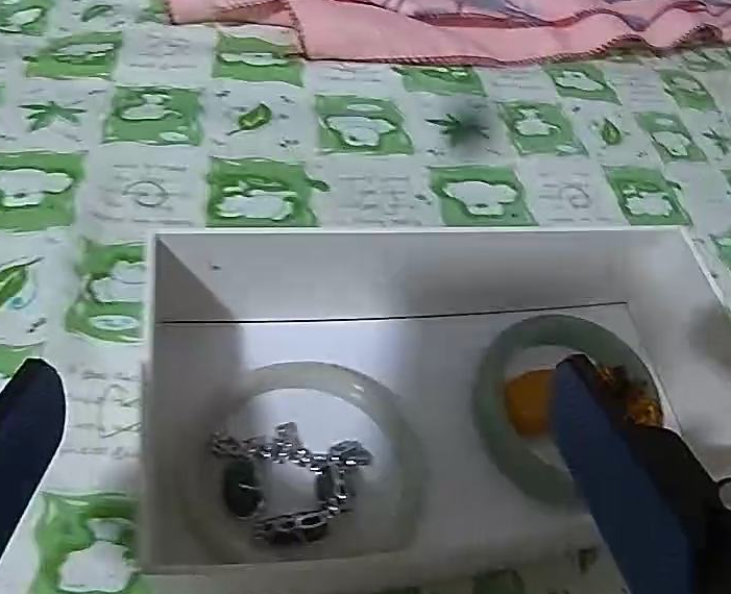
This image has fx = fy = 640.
Q: If I'm looking through this camera, how far away is the spot at pixel x=214, y=557?
A: About 159 millimetres.
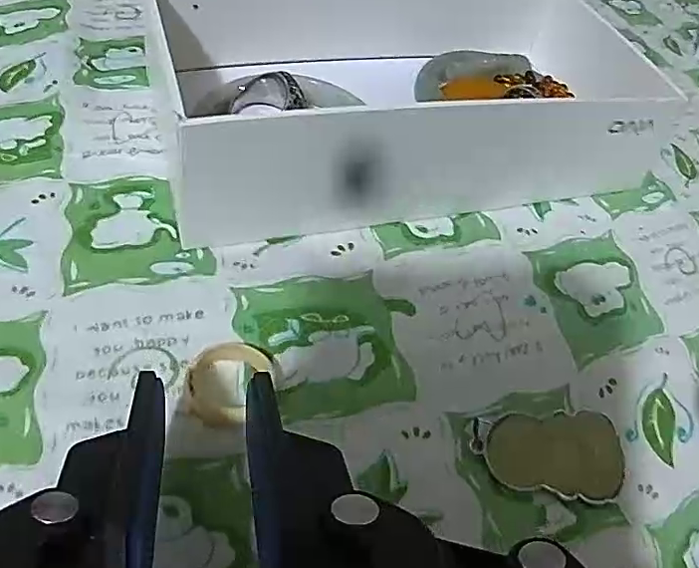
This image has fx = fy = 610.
Q: If I'm looking through this camera, how far away is the spot at pixel x=678, y=147?
A: About 255 millimetres.
